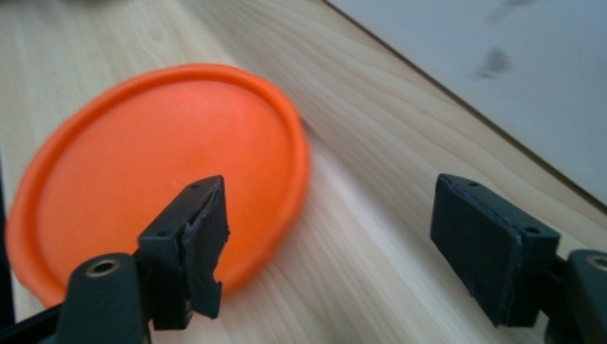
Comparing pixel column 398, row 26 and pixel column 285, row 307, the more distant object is pixel column 398, row 26.
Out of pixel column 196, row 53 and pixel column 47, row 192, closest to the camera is pixel column 47, row 192.
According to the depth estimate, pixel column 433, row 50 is 7.0in from the camera.
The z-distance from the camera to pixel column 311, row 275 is 5.6in.
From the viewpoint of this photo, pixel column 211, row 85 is 7.8in away.
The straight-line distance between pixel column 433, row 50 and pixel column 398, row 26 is 1.2in.
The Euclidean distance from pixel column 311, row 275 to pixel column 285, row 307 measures 0.7in.
